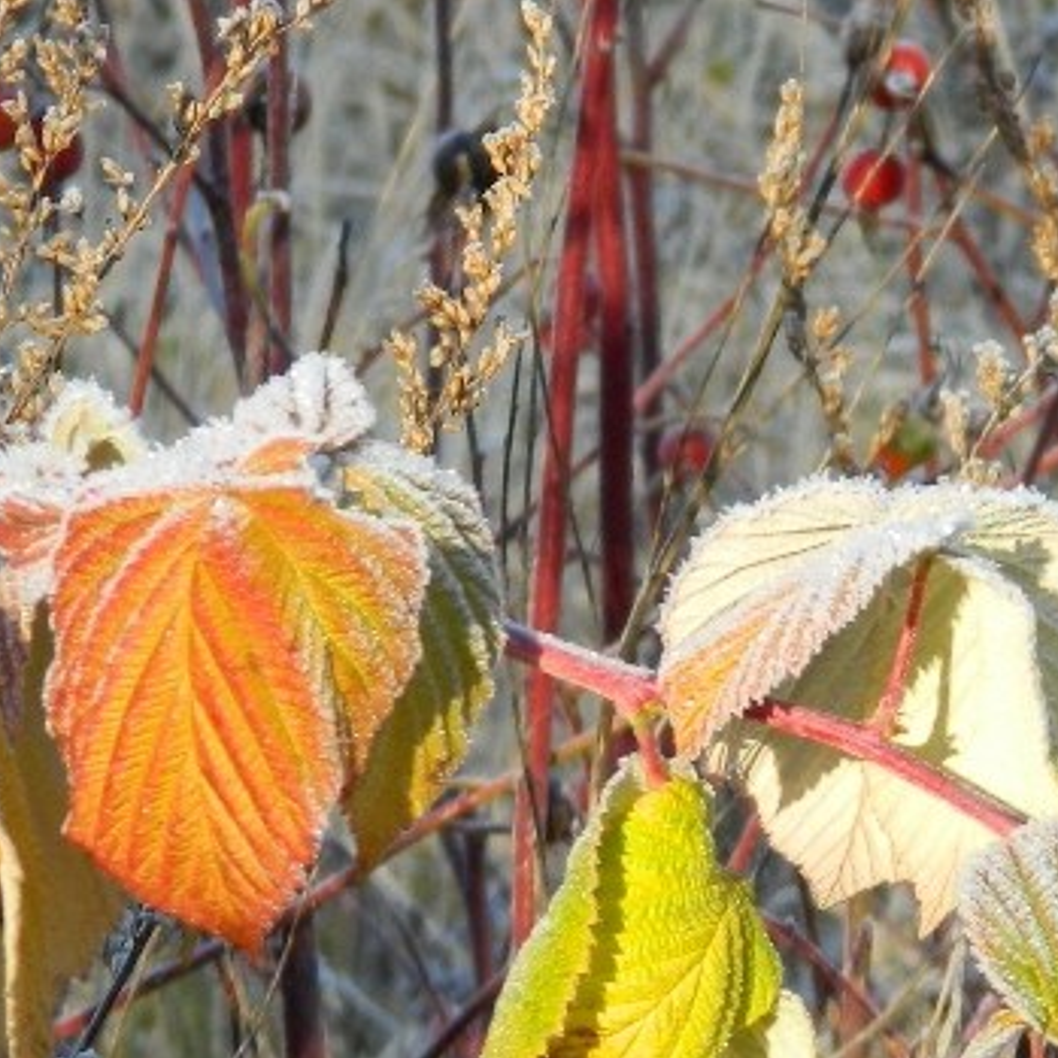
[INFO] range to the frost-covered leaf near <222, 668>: 593 mm
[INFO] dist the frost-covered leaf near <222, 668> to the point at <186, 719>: 8 mm
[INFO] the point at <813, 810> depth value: 675 mm
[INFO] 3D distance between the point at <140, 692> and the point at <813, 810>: 119 mm
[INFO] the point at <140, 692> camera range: 592 mm
